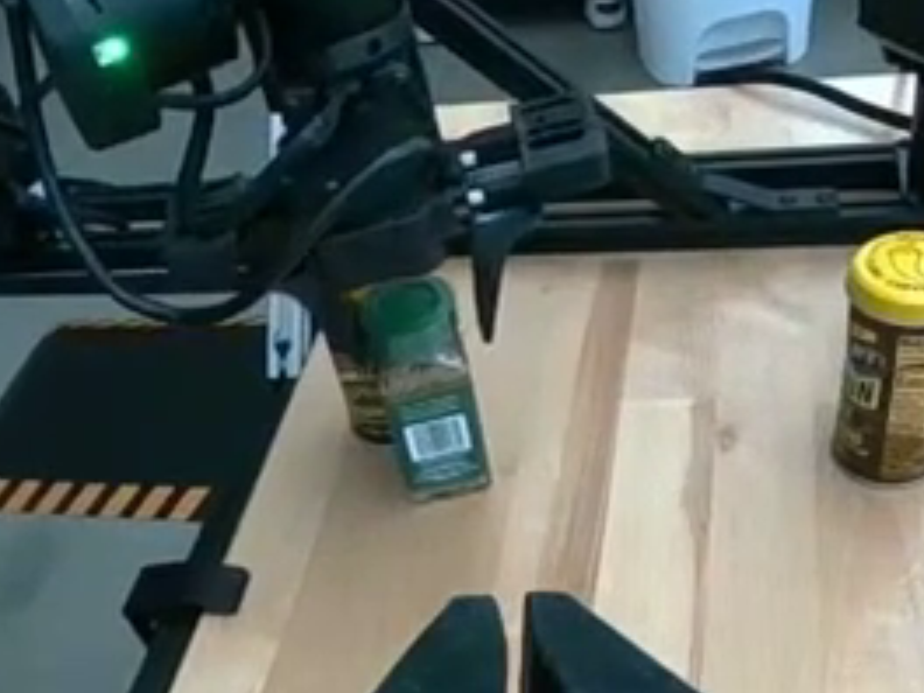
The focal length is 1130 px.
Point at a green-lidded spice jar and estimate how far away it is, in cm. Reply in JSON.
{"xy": [411, 320], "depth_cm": 49.2}
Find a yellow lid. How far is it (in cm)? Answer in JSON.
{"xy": [918, 274], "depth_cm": 44.7}
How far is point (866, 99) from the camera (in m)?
0.717
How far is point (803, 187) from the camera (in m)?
0.668
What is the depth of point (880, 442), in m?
0.495
